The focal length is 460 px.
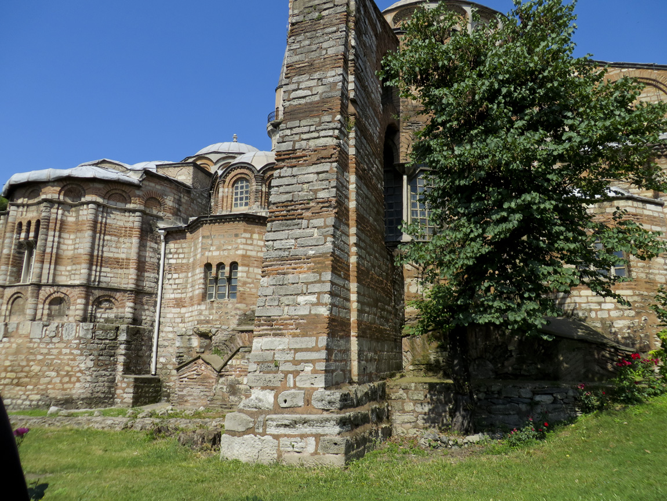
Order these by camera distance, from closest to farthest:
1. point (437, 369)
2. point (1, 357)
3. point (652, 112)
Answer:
point (652, 112) → point (437, 369) → point (1, 357)

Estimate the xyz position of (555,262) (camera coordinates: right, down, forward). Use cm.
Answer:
(370, 19, 761)

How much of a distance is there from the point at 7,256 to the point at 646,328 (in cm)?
2311

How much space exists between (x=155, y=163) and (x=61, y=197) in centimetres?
815

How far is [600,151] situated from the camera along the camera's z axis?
24.8ft

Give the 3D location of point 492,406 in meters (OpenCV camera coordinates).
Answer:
(3.40, 3.33, 9.82)

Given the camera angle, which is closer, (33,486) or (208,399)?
(33,486)

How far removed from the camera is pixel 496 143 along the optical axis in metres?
7.15

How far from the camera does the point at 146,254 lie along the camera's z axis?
2023cm

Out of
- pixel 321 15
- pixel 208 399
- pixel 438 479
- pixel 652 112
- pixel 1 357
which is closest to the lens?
pixel 438 479

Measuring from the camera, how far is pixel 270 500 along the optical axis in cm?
507

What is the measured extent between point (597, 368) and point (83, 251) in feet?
61.2

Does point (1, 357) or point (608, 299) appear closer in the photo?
point (608, 299)

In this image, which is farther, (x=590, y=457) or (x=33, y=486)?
(x=590, y=457)

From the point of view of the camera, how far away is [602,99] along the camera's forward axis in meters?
7.45

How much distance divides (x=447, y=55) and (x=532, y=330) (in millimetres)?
4919

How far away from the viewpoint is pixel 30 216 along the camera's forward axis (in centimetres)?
1950

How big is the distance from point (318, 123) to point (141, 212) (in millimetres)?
14797

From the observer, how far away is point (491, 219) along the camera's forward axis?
7926 millimetres

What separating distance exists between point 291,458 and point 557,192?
6161mm

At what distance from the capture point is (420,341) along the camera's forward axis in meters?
11.0

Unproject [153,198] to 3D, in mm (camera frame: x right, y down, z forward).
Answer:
(-8307, -2389, 21188)

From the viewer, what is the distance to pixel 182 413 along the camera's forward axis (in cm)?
1291
